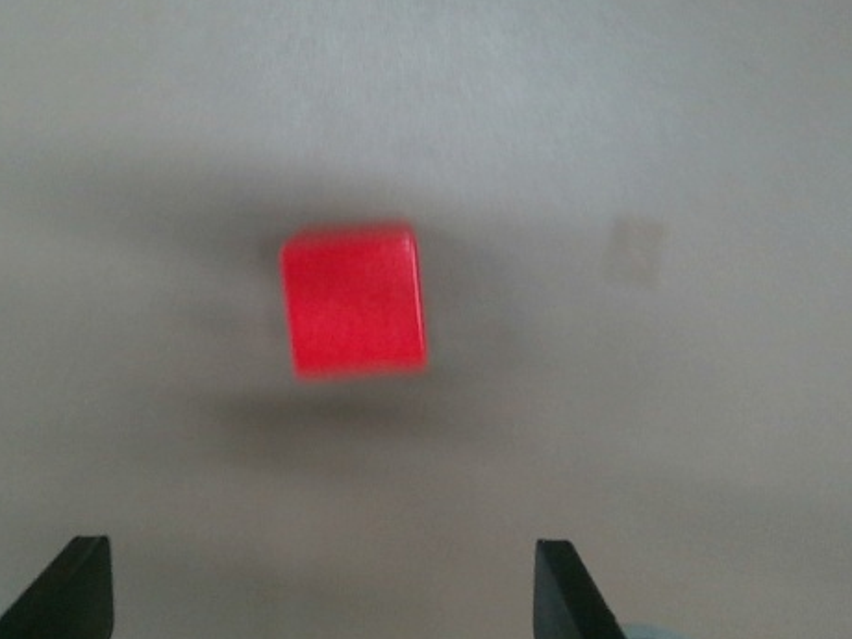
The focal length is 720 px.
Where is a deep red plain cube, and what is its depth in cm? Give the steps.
Pixel: (350, 276)
Opposite edges: (288, 306), (419, 293)
Span in the image = √((419 − 288)² + (306 − 293)²) = 132 px
Physical span ≈ 4.8 cm
Distance = focal length × physical span / span in the image = 720 × 4.8 / 132 = 26.2 cm
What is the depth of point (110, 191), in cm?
30.4
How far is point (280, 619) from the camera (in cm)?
34.6
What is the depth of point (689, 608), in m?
0.344
